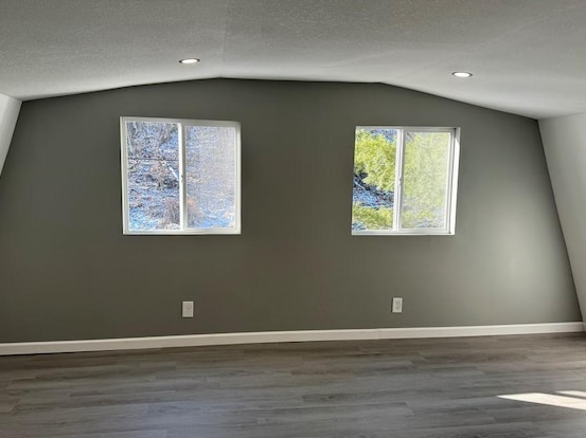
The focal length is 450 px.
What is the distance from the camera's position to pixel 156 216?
11.9ft

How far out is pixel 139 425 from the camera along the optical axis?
2495mm

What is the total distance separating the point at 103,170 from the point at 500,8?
111 inches

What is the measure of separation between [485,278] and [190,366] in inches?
104

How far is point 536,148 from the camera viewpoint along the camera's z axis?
4.06 m

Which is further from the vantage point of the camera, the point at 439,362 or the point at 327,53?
the point at 439,362

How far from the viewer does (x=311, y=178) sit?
3745 millimetres

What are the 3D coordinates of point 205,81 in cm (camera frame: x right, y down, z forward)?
(-69, -107, 355)

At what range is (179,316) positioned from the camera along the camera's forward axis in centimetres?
366

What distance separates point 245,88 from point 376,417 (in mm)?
2556

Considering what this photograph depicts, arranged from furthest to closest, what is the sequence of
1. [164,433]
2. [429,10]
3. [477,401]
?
[477,401]
[164,433]
[429,10]

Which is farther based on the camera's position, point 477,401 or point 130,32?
point 477,401

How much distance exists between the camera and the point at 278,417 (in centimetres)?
262

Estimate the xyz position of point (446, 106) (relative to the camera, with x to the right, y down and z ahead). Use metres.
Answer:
(1.29, -0.95, 3.89)

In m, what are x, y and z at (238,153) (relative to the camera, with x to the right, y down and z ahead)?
(-0.44, -0.53, 3.65)

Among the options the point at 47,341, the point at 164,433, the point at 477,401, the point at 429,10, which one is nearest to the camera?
the point at 429,10

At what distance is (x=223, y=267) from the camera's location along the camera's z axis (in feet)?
12.1

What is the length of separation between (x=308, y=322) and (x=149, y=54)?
244cm

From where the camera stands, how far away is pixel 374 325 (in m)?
3.95

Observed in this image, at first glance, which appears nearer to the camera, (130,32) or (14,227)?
(130,32)

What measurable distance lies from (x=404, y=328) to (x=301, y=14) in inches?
115

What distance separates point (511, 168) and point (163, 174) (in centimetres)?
298

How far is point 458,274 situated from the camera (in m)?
4.03
